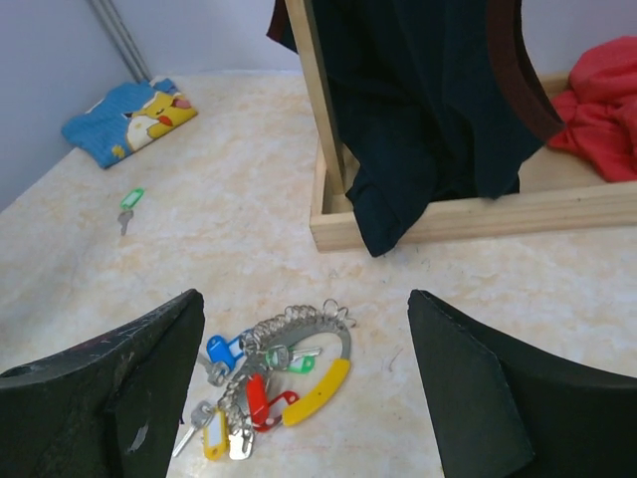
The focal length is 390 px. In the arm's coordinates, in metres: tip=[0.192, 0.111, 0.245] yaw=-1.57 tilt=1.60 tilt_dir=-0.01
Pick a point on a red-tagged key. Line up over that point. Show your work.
Red-tagged key: pixel (255, 387)
Where the gripper would land: (372, 454)
Gap right in the image ≈ -0.103 m
Gap up in the image ≈ 0.058 m
Image right, in the arm's axes = (cos(yaw), sin(yaw)) = (cos(-1.57), sin(-1.57)) = (0.001, -1.000)
Image up, in the arm's axes = (-sin(yaw), cos(yaw)) = (1.000, 0.001)
Move = gap right · image right + gap up · image up = -0.103 · (0.001, -1.000) + 0.058 · (1.000, 0.001) = (0.058, 0.103) m
Goal = tip + move = (0.192, 0.111) + (0.058, 0.103) = (0.250, 0.214) m
Distance to move = √(0.058² + 0.103²) = 0.118 m
Lined up to begin with (within 0.02 m)? 0.118 ≥ 0.02, so no
